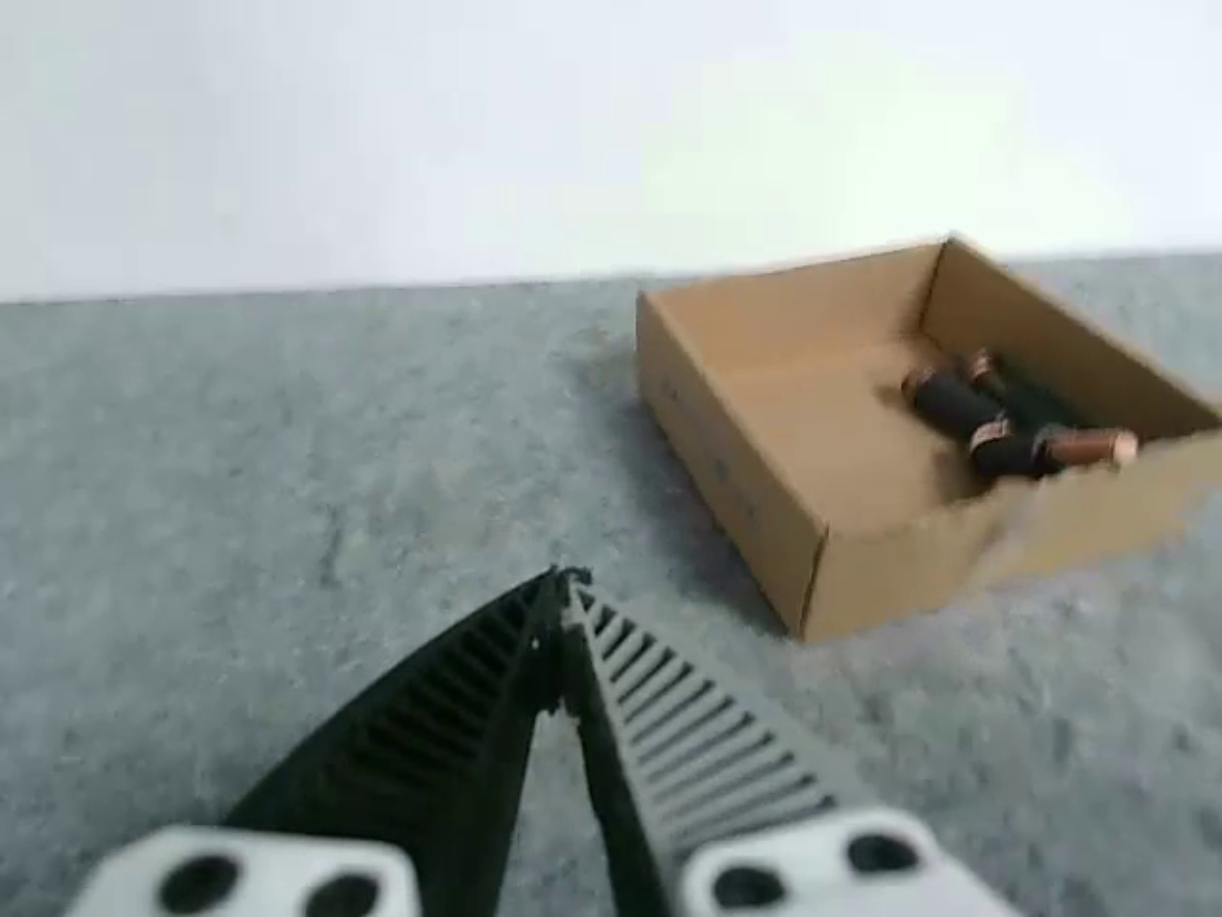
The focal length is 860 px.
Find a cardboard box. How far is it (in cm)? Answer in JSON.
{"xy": [783, 409], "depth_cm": 36.1}
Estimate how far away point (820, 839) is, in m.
0.080
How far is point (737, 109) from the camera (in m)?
0.420
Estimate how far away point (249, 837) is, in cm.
7.9
